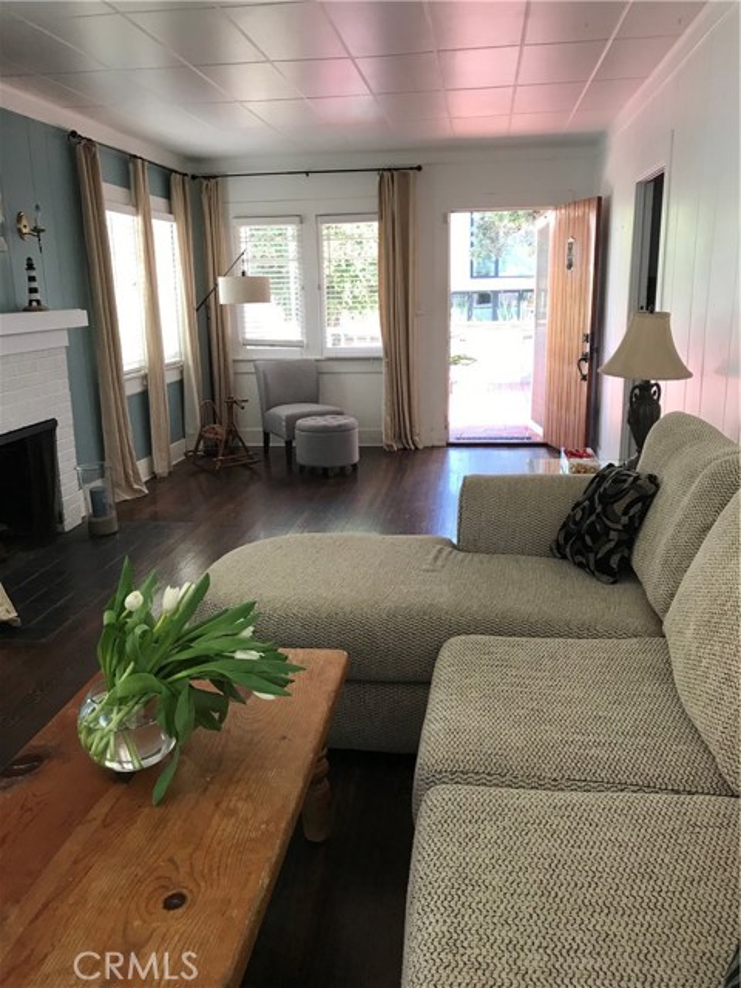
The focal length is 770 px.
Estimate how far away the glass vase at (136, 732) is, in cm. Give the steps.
Edges: (78, 712), (167, 756)
Actual span ≈ 18.7 cm
Span in the image = sqrt((167 - 78)^2 + (756 - 712)^2) = 99 px
Depth = focal length * actual span / span in the image = 770 * 18.7 / 99 = 145.4 cm
